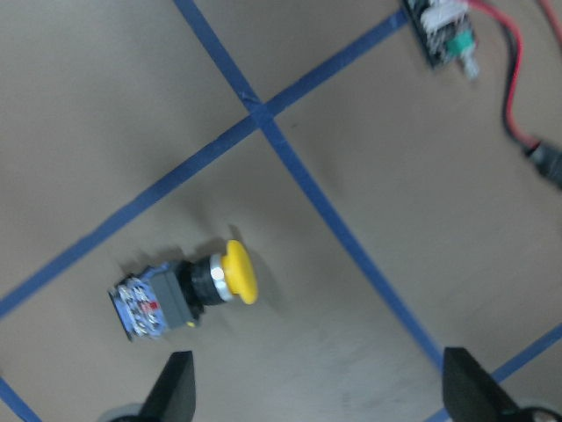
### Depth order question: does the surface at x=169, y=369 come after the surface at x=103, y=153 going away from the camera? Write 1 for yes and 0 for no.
0

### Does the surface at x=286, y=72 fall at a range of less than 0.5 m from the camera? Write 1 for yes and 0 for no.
1

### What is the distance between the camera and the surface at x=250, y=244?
0.263 m

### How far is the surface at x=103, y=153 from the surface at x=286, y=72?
0.123 m

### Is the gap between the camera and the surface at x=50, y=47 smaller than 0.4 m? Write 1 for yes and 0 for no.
1

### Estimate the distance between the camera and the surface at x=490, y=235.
0.270 m

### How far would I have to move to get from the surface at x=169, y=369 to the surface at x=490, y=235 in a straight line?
0.225 m

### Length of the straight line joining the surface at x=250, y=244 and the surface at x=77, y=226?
0.109 m

